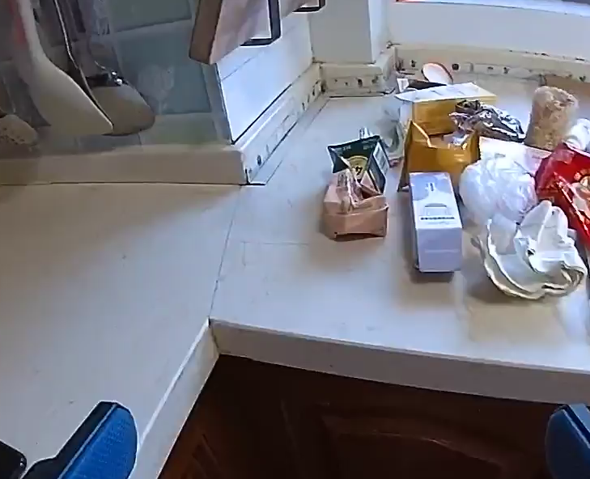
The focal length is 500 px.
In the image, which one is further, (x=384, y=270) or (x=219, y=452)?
(x=219, y=452)

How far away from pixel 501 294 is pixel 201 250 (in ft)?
0.818

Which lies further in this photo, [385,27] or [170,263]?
[385,27]

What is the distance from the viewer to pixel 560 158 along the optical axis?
14.87 inches

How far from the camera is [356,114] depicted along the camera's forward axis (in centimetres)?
61.6

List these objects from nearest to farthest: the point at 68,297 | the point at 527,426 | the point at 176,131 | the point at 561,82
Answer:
the point at 527,426 → the point at 68,297 → the point at 176,131 → the point at 561,82

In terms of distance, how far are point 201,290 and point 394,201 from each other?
0.191 meters

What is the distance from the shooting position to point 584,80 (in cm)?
63.7

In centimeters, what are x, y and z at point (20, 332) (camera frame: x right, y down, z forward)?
(-23.9, 7.6, 38.1)

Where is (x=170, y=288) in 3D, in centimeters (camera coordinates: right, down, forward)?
(-10.2, 3.9, 39.6)

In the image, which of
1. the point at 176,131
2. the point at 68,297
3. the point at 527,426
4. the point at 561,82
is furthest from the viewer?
the point at 561,82

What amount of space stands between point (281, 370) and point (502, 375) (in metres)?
0.176

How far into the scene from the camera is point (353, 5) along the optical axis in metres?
0.615

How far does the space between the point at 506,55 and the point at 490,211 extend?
42.2 centimetres

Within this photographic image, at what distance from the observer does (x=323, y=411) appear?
0.413 m

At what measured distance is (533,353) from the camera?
292 mm

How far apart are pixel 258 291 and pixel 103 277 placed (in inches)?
5.86

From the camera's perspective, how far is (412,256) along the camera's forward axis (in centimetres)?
38.6

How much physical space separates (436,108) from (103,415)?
0.504 metres

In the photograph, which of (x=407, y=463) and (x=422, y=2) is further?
(x=422, y=2)

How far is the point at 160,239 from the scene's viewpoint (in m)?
0.453

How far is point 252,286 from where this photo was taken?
384 millimetres

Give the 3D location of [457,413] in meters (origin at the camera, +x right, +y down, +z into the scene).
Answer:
(0.125, 0.134, 0.355)
